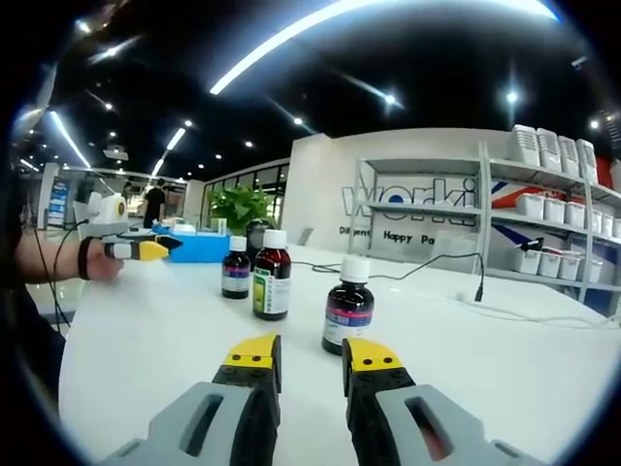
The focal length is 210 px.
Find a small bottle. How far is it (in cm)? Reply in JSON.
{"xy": [350, 305], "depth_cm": 18.3}
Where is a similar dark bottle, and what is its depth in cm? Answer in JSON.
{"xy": [236, 266], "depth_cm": 30.6}
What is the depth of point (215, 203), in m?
0.786
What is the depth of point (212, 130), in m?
3.305
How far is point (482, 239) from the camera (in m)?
1.502
